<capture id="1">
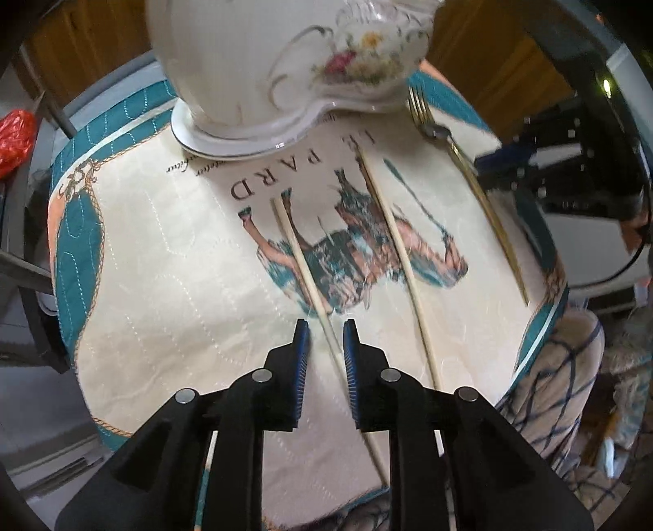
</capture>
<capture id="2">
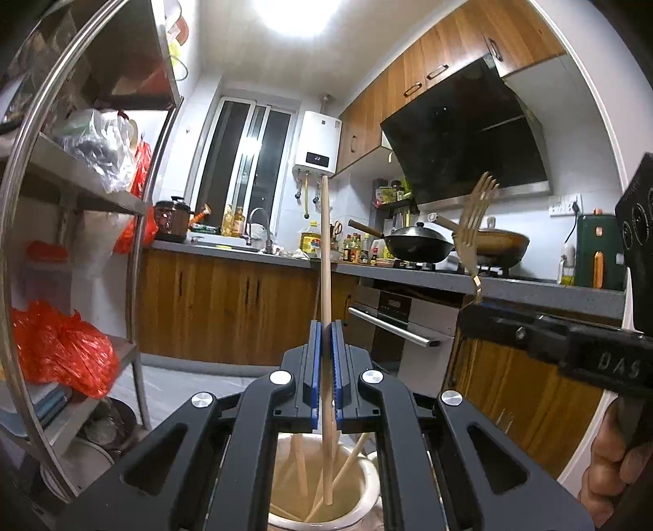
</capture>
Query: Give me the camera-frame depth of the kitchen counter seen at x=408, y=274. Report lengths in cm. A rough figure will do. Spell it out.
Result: seventy-five centimetres
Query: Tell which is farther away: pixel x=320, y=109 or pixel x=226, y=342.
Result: pixel x=320, y=109
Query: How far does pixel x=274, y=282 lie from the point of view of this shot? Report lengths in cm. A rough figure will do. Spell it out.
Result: one hundred forty-eight centimetres
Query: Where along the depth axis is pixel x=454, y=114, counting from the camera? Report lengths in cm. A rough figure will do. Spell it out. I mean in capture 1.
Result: twenty centimetres
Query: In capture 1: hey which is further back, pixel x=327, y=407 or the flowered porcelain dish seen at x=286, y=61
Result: pixel x=327, y=407
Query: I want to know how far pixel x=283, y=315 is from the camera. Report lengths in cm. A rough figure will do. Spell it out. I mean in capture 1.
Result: thirteen centimetres
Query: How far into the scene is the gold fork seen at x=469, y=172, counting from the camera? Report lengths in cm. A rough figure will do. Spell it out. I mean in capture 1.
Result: eighteen centimetres
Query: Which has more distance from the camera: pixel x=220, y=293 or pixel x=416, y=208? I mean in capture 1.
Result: pixel x=416, y=208
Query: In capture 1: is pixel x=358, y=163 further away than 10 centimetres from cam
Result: yes
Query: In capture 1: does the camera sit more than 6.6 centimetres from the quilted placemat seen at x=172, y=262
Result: yes
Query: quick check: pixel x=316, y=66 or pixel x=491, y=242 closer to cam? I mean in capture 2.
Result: pixel x=491, y=242
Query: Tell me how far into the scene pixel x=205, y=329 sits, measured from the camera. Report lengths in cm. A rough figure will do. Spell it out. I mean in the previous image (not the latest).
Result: twelve centimetres
